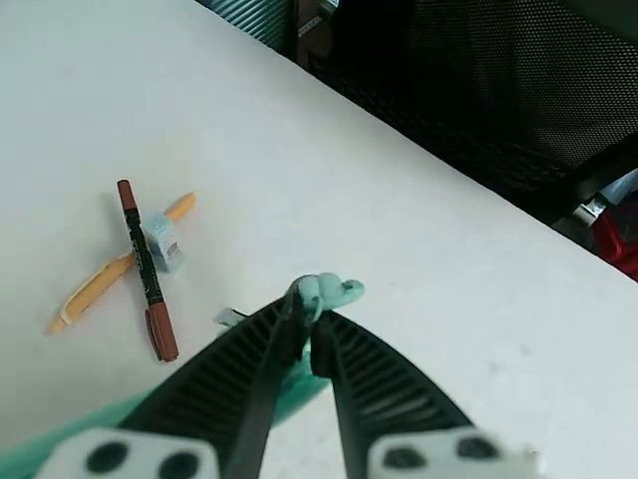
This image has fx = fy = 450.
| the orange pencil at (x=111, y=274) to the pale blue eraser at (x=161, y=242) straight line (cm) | 4 |
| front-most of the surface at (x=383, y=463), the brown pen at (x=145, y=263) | surface at (x=383, y=463) |
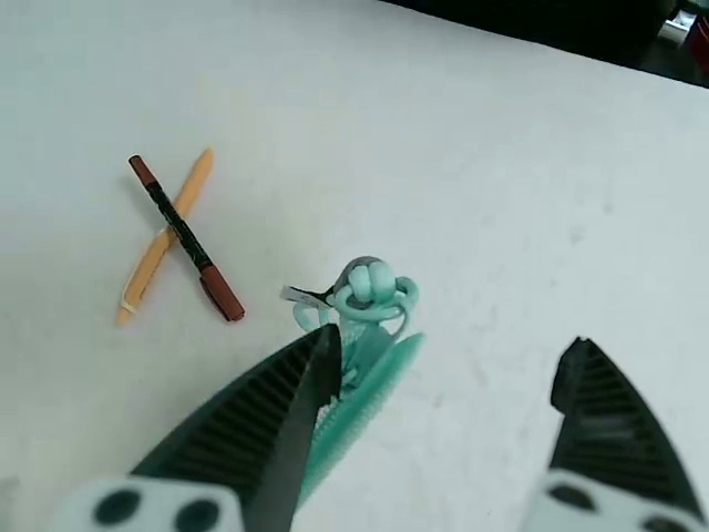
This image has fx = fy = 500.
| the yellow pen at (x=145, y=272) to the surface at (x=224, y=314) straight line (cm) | 6 |
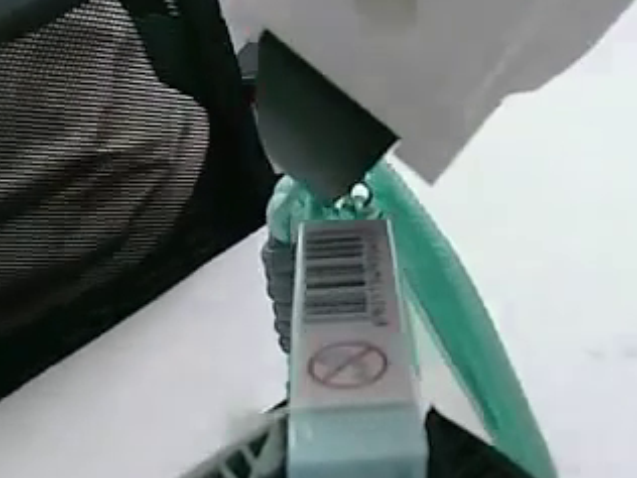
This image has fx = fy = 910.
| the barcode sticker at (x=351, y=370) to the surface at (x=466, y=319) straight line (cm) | 6 |
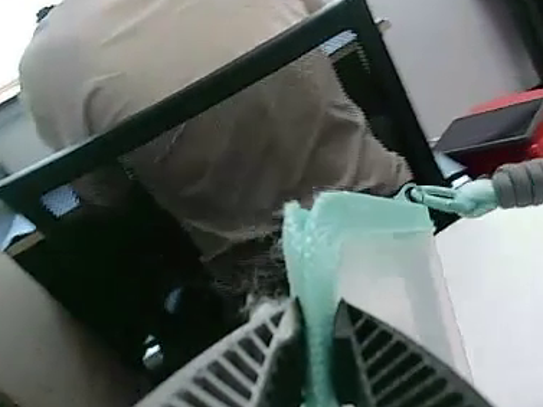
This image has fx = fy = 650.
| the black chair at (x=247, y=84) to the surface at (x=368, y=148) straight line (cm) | 18 |
